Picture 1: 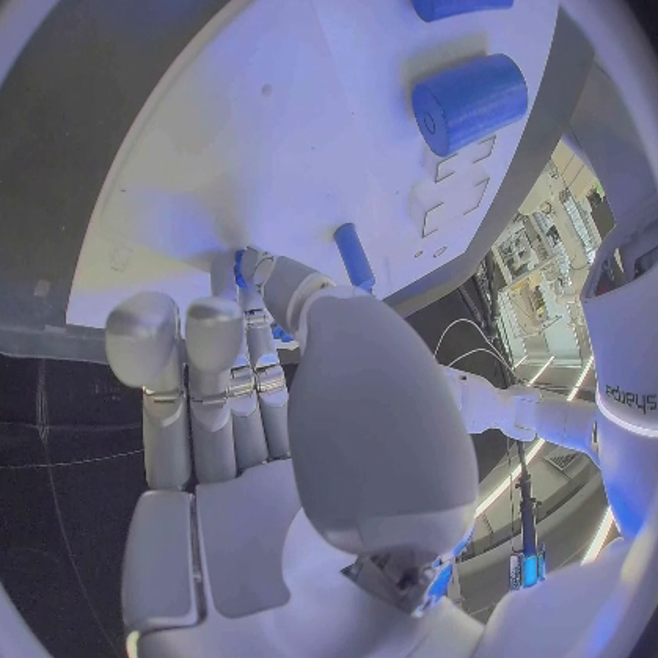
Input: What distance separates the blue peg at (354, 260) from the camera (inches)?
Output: 5.6 in.
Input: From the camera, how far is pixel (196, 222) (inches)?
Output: 4.0 in.
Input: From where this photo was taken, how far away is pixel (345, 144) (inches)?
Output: 4.0 in.
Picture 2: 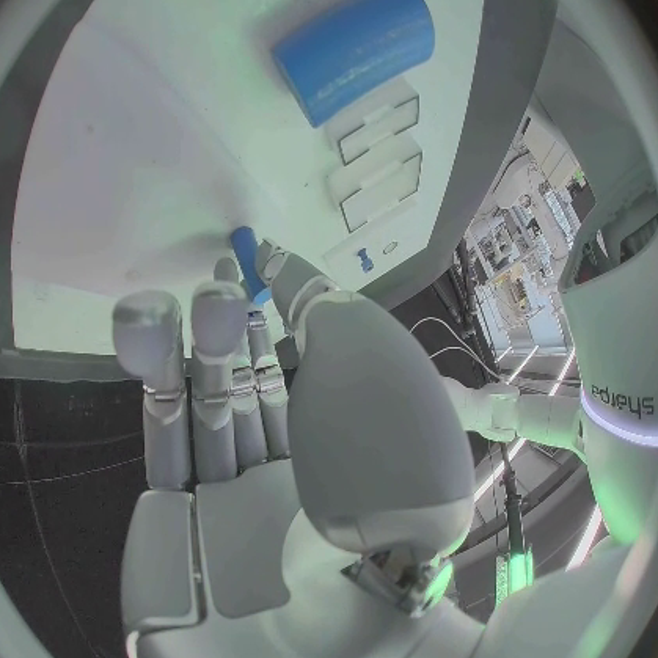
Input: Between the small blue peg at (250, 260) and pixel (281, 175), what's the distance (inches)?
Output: 1.9 in.
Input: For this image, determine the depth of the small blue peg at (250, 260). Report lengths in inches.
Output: 4.9 in.
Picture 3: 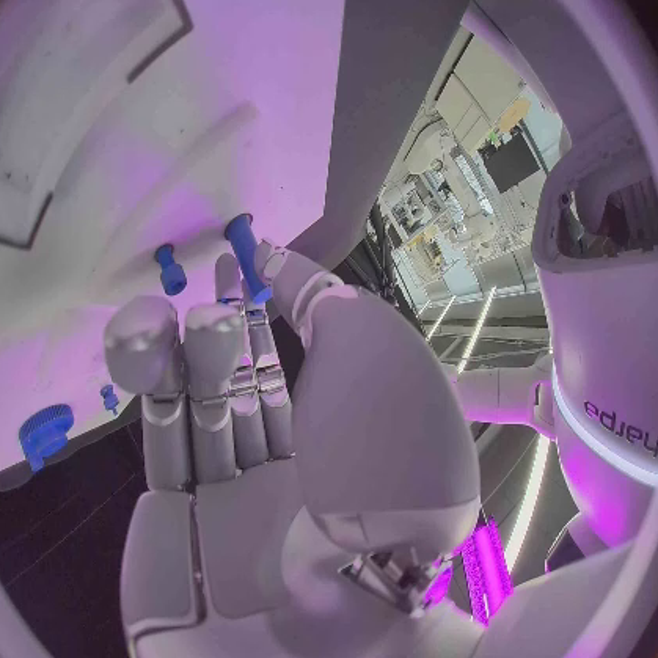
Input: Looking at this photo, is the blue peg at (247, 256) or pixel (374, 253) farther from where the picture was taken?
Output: Pixel (374, 253).
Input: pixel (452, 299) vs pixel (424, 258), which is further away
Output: Pixel (452, 299).
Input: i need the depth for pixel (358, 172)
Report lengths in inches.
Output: 8.3 in.
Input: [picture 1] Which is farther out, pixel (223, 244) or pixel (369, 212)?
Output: Pixel (369, 212).
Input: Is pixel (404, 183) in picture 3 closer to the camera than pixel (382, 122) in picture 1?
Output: Nope.
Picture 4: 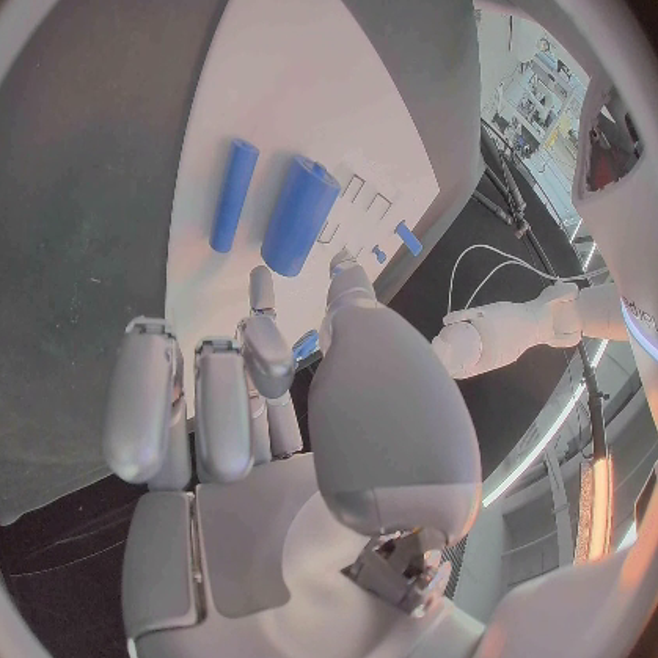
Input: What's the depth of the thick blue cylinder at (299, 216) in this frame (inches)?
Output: 4.7 in.
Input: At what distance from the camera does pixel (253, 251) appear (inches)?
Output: 5.8 in.
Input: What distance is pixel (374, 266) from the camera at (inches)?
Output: 13.8 in.
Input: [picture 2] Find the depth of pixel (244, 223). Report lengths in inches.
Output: 5.3 in.
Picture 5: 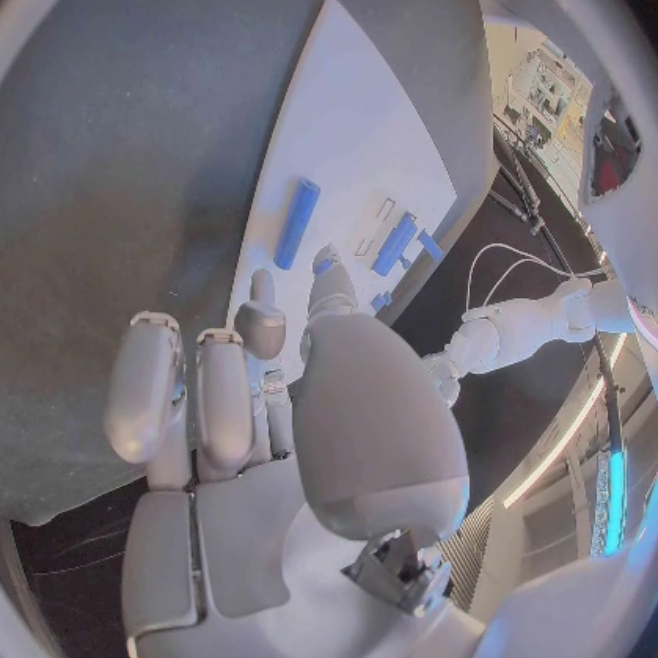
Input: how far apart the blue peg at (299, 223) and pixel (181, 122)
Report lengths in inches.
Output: 3.1 in.
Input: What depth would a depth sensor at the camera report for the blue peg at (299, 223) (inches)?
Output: 4.8 in.
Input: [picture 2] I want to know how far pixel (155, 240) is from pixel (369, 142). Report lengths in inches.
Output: 5.6 in.
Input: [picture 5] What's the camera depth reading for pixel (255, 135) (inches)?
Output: 3.3 in.
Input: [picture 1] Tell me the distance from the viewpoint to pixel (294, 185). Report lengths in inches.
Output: 4.4 in.
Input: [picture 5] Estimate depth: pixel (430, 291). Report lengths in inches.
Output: 31.8 in.
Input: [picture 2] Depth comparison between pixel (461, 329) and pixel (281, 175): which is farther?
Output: Pixel (461, 329).
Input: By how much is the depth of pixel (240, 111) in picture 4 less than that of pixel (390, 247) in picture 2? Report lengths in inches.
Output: 7.7 in.
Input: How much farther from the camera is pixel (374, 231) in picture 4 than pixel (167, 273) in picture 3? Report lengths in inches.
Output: 6.8 in.
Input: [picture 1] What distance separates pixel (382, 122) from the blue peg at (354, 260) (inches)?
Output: 2.9 in.
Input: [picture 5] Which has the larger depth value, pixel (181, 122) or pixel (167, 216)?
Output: Pixel (167, 216).
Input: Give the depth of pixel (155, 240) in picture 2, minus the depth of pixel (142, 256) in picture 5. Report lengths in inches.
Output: 0.8 in.
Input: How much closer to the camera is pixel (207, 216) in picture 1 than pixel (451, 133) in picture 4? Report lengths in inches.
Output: 4.7 in.
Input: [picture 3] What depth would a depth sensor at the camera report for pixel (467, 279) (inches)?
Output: 147.7 in.
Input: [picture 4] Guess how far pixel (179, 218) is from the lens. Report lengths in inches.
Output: 3.5 in.
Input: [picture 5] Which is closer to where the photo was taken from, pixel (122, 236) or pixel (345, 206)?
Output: Pixel (122, 236).
